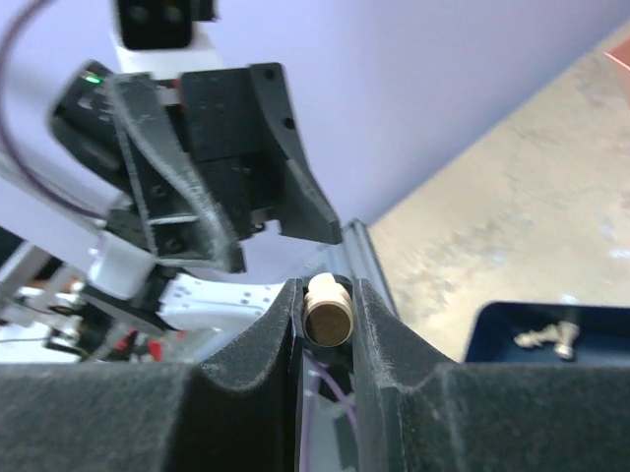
Find the distance between point 300,288 and the camera. A rough figure will do.

13 centimetres.

Check the photo: how much farther is point 434,241 than point 269,146? A rough figure will do.

37 centimetres.

Please report the distance between the lens and point 6,115. A rough figure will do.

64 centimetres.

